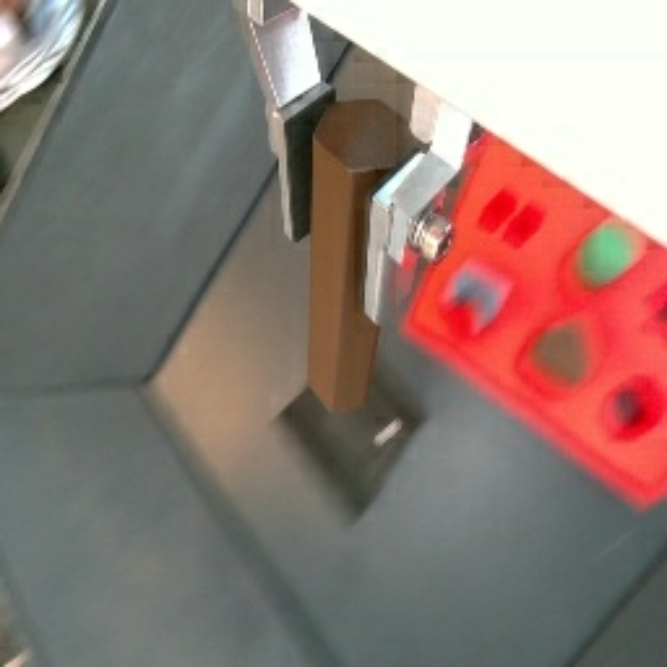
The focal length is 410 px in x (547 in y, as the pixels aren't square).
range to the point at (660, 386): 32.7 cm.
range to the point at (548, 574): 38.6 cm.
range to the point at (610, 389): 33.8 cm.
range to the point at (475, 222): 38.1 cm.
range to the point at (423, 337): 39.1 cm.
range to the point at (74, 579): 42.8 cm.
